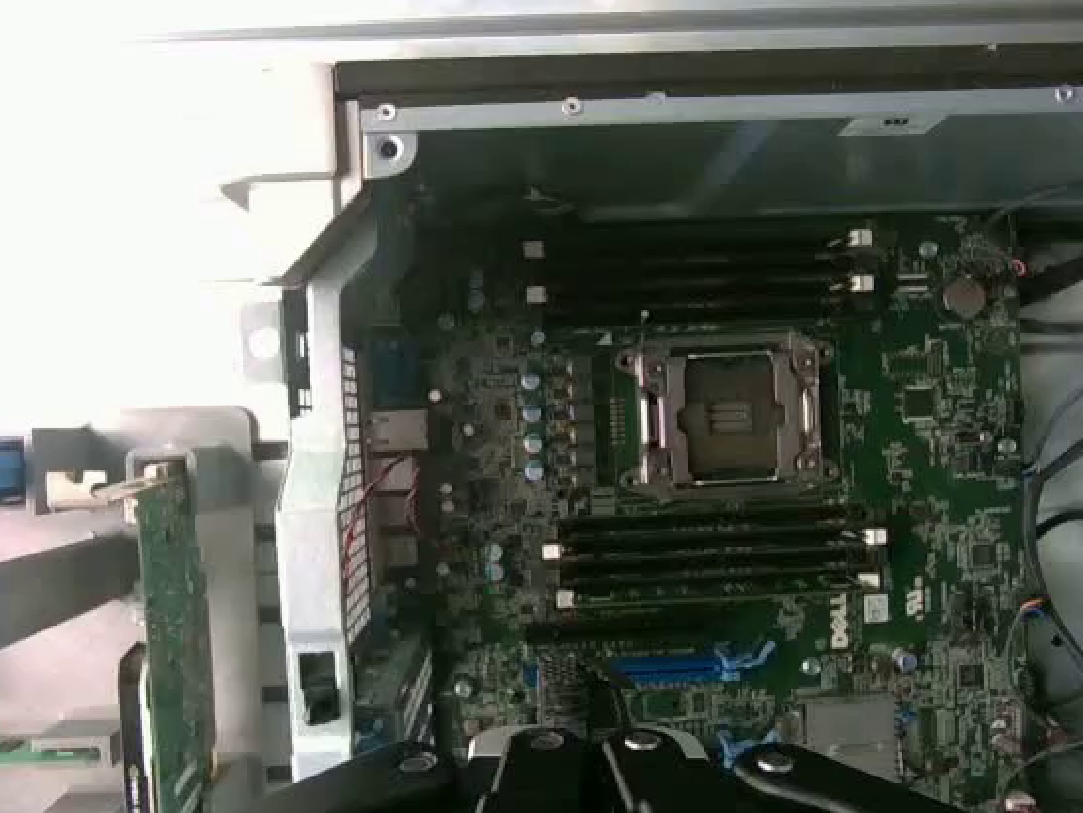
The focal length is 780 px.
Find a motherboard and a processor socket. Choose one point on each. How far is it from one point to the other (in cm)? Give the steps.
Motherboard: pixel (693, 470), depth ≈ 35.9 cm
Processor socket: pixel (728, 405), depth ≈ 35.9 cm
Gap across the image ≈ 3.4 cm
Depth gap = 35.9 − 35.9 = 0.0 cm
Straight-line distance = √(gap across the image² + depth gap²) = √(3.4² + 0.0²) = 3.4 cm
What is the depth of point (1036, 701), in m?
0.372
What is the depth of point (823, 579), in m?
0.358
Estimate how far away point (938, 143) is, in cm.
26.6
